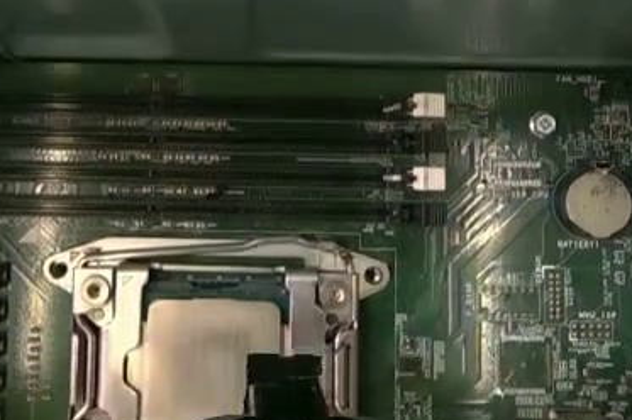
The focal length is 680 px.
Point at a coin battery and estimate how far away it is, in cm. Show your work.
Position in the image: (593, 202)
Opposite edges: (574, 179), (624, 229)
Span in the image = √((624 - 574)² + (229 - 179)²) = 71 px
Real span ≈ 2.1 cm
Distance = focal length · real span / span in the image = 680 · 2.1 / 71 = 20.1 cm
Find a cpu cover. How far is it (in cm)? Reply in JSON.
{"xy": [210, 265], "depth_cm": 19.8}
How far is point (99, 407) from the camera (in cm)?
19.2
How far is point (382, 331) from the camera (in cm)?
19.9
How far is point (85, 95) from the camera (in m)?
0.204
